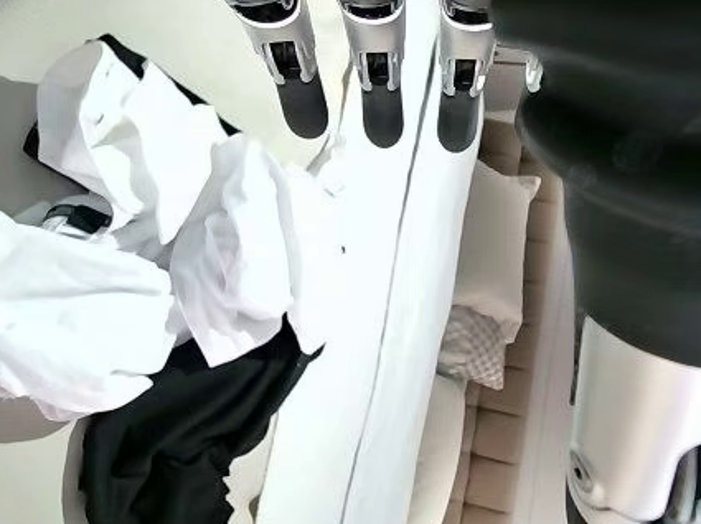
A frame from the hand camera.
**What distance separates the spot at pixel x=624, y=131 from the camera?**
53mm

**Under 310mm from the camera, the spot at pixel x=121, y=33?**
no

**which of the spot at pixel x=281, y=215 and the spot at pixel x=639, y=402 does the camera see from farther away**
the spot at pixel x=281, y=215

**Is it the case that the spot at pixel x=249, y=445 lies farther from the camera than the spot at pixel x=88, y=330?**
yes

